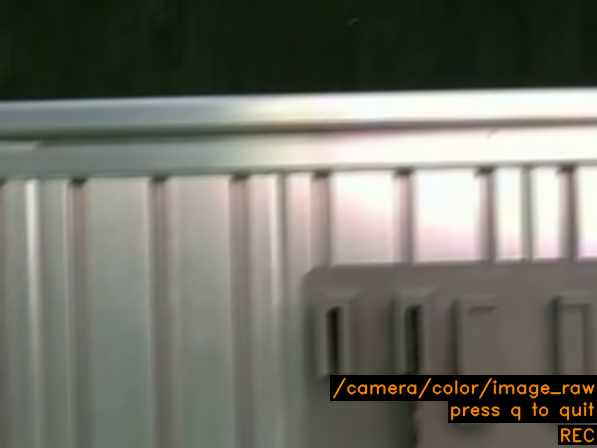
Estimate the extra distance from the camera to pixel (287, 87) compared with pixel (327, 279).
33.9 inches
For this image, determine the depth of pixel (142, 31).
50.7 inches
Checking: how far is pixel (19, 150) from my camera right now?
16.5 inches
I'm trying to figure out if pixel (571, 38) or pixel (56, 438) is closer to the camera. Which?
pixel (56, 438)
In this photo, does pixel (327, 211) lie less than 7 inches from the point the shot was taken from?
no
